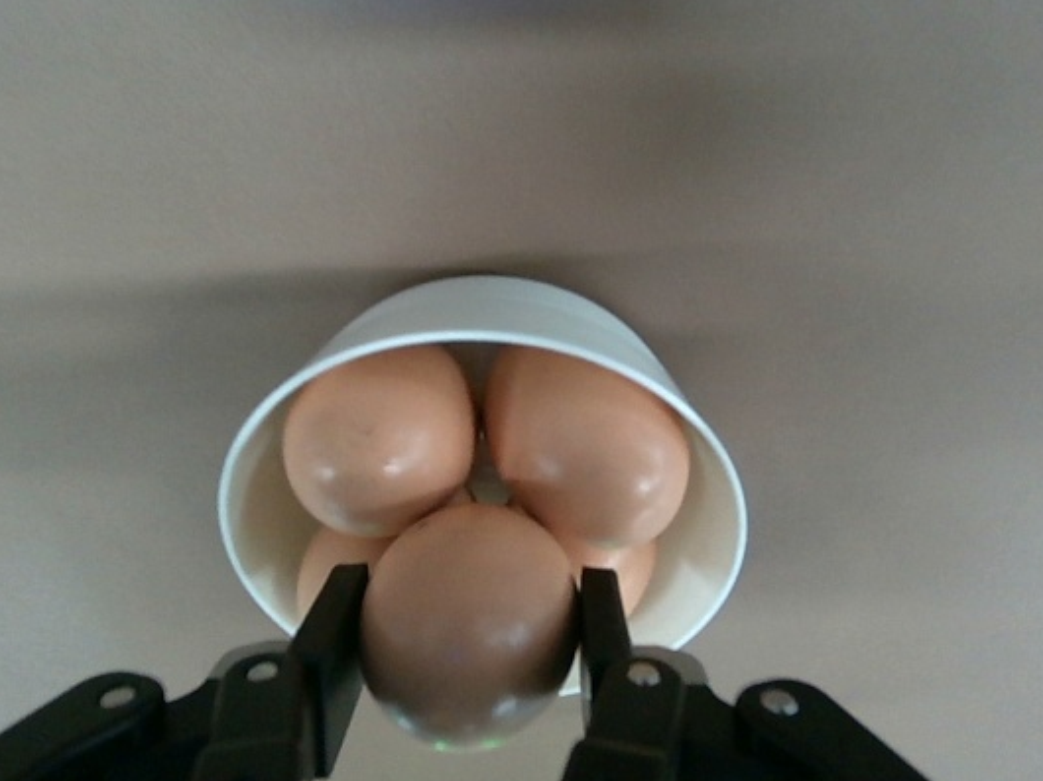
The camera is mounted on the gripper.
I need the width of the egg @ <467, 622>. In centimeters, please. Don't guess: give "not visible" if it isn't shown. 3.9
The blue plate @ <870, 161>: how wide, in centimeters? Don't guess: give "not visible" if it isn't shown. not visible
